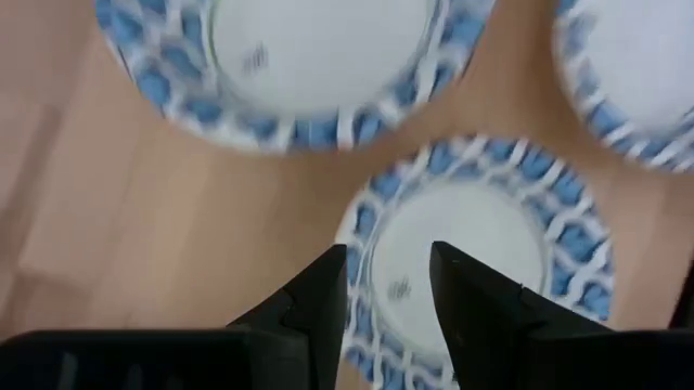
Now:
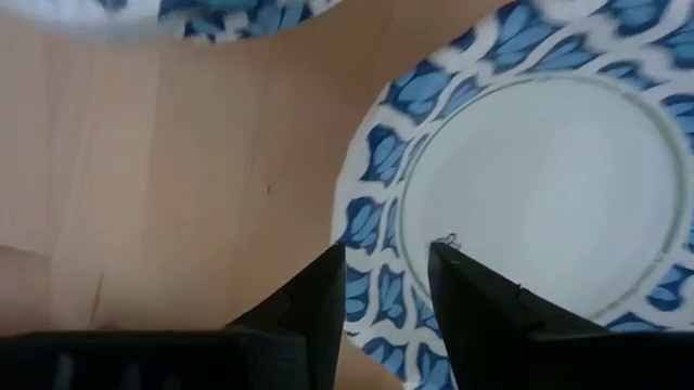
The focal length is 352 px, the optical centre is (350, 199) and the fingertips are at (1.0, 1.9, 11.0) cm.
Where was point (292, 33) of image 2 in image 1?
[311, 157]
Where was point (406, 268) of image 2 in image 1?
[372, 303]
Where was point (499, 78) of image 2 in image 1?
[432, 182]
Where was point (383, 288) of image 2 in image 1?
[358, 313]
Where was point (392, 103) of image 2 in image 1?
[372, 187]
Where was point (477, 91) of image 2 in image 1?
[420, 189]
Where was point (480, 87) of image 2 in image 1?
[422, 186]
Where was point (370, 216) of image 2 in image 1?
[354, 260]
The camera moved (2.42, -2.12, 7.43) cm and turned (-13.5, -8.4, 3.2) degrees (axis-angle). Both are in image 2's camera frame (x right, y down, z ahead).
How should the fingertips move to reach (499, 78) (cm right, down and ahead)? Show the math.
In image 1: (432, 182)
Lens distortion: small
Corrected for the turn = (432, 182) rotated by (13.5, 8.4, -3.2) degrees = (490, 87)
Parallax in x = 490 - 499 = -9 px, too small to triangulate
Depth ≈ 13.3 cm
Right of the camera = (x - centre x) × depth / focal length = (499 - 350) × 13.3 / 352 = 5.6 cm
Down from the camera = (y - centre y) × depth / focal length = (78 - 199) × 13.3 / 352 = -4.6 cm
From the fingertips = (right, down, depth) - fingertips = (5.6, -4.6, 13.3) - (1.0, 1.9, 11.0) = (4.6, -6.5, 2.3) cm
Between the fingers? no
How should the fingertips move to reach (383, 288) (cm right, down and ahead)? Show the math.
In image 1: (358, 313)
Lens distortion: small
Corrected for the turn = (358, 313) rotated by (13.5, 8.4, -3.2) degrees = (413, 225)
Parallax in y = 225 - 288 = -63 px
Pixels from centre = 225 - 199 = 26 px
Depth = (focal length × move down - pixels from centre × move ahead) / parallax = (352 × (-2.12) - 26 × 7.43) / (-63) = (-746.24 - 193.18) / (-63) = -939.42 / (-63) = 14.9 cm
Right of the camera = (x - centre x) × depth / focal length = (383 - 350) × 14.9 / 352 = 1.4 cm
Down from the camera = (y - centre y) × depth / focal length = (288 - 199) × 14.9 / 352 = 3.8 cm
From the fingertips = (right, down, depth) - fingertips = (1.4, 3.8, 14.9) - (1.0, 1.9, 11.0) = (0.4, 1.9, 3.9) cm
Between the fingers? no
